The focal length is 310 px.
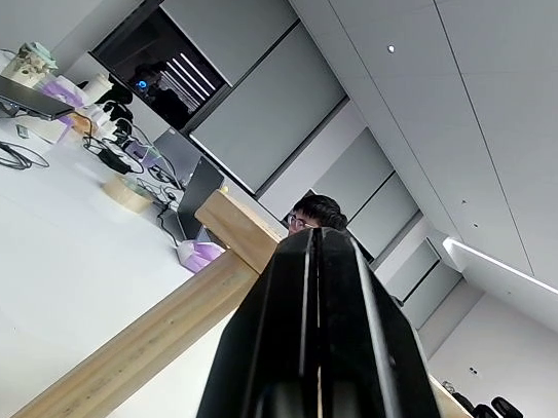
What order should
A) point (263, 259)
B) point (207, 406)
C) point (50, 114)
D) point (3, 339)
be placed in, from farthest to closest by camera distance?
point (50, 114), point (3, 339), point (263, 259), point (207, 406)

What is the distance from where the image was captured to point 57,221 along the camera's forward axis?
551mm

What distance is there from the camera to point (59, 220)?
560 millimetres

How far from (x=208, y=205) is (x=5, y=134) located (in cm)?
75.3

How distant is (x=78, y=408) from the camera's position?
167 millimetres

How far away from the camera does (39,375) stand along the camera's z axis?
29.6 cm

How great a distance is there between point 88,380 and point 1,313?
0.228 metres

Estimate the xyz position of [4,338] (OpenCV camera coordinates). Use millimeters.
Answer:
(-248, 118, 302)

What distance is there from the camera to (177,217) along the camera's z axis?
3.841 feet

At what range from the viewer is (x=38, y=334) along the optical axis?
0.333m

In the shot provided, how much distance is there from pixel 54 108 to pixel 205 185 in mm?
427

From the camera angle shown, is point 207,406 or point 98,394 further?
point 98,394

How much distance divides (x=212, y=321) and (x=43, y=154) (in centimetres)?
78.9

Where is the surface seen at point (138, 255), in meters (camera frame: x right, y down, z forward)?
(-0.288, 0.096, 0.671)

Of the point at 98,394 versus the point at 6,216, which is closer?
the point at 98,394

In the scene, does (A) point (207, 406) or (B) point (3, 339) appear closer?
(A) point (207, 406)

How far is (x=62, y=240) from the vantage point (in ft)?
1.679

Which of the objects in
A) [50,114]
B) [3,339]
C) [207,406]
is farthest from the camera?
[50,114]

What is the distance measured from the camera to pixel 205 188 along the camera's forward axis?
106.6cm

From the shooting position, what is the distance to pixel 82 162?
3.015ft

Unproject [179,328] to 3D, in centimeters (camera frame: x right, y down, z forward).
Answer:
(-5.2, 6.3, 16.9)

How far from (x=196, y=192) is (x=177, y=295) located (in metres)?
0.983

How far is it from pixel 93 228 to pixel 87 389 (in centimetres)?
52.5
